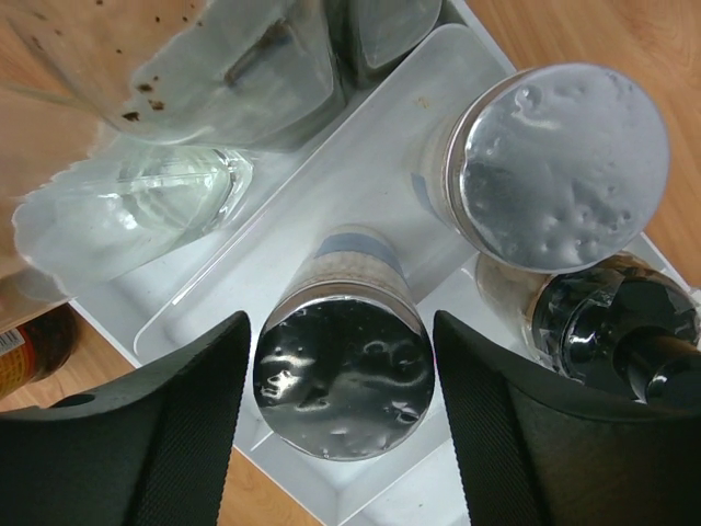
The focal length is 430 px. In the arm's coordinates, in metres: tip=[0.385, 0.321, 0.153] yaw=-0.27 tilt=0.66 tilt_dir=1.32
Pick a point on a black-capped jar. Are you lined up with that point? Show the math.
Black-capped jar: at (613, 323)
Where the gripper would land, going straight down: (342, 319)
Offset right in the picture ~ 0.102 m
Offset up in the picture ~ -0.005 m
Picture right, in the arm's axes = (cos(yaw), sin(yaw)) = (cos(-0.27), sin(-0.27)) = (0.964, -0.267)
Picture up, in the arm's axes = (-sin(yaw), cos(yaw)) = (0.267, 0.964)
Move = offset right * picture right + offset up * picture up = 0.102 * (0.964, -0.267) + (-0.005) * (0.267, 0.964) = (0.097, -0.032) m
Target = tip + move = (0.385, 0.321) + (0.097, -0.032) = (0.482, 0.289) m
Distance to move = sqrt(0.097**2 + (-0.032)**2) = 0.102 m
Lined up (within 0.02 m)? 0.102 >= 0.02, so no
